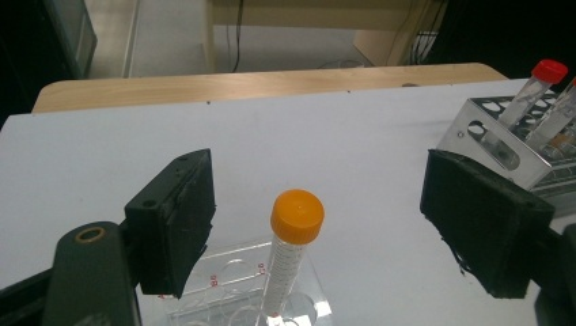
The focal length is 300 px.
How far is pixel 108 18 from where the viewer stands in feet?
6.856

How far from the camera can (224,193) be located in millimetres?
270

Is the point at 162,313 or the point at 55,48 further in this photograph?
the point at 55,48

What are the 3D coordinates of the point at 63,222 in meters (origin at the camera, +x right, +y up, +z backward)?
(-0.175, -0.046, -0.228)

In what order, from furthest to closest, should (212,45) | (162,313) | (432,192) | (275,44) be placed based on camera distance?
(275,44) → (212,45) → (162,313) → (432,192)

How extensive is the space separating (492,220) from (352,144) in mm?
278

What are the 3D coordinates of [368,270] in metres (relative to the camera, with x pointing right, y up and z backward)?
(0.065, -0.086, -0.235)

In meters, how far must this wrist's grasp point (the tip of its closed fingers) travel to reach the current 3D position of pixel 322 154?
0.217

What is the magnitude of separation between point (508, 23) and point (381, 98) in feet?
3.695

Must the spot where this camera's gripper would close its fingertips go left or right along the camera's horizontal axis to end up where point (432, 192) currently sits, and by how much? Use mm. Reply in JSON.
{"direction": "right", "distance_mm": 36}

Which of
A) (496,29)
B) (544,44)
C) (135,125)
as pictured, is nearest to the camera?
(135,125)

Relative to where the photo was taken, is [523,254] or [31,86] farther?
[31,86]

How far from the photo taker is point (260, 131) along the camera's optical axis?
34.0 cm

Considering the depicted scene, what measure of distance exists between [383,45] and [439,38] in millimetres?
501

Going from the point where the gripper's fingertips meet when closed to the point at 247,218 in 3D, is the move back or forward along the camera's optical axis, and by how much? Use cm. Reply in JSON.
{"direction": "forward", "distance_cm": 14.3}

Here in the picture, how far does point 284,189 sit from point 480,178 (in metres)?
0.216

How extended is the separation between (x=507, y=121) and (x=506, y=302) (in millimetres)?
163

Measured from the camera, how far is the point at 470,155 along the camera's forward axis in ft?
1.027

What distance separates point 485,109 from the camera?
0.298 metres

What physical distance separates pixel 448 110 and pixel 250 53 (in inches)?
68.88

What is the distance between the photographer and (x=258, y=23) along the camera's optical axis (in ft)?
4.707

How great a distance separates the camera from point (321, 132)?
1.160ft

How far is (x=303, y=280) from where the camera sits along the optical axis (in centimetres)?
15.0

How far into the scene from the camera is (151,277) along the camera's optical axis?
68 mm

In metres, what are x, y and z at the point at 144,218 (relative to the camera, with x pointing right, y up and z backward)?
(-0.031, -0.012, -0.064)

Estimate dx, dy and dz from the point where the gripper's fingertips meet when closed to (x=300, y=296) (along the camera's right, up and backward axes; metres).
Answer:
(-0.003, -0.063, -0.032)

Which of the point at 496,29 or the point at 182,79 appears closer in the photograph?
the point at 182,79
